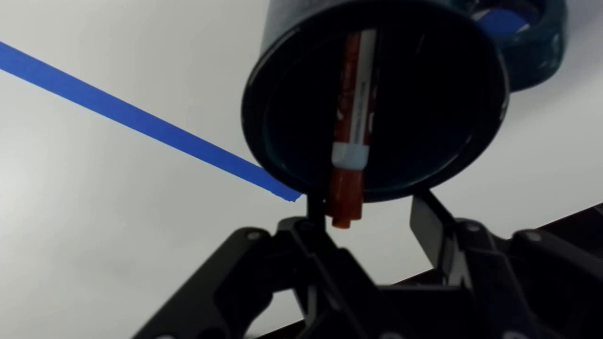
Is it the surface at (371, 273) or the surface at (196, 157) that's closer to the camera?
The surface at (196, 157)
What's the range from the camera to the red marker? If it isn't there, say 'not visible'.
15.5 cm
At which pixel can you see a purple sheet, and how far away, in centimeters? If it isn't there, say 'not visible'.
not visible
Find the real distance, not the image one, between the surface at (175, 164) and the surface at (236, 126).
7.6 cm
